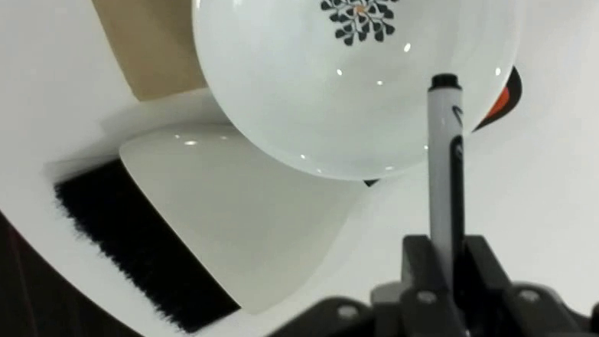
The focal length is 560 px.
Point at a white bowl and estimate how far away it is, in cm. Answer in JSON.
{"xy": [321, 65], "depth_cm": 29.2}
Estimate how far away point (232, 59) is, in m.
0.253
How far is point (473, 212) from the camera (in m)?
0.373
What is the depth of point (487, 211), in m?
0.372
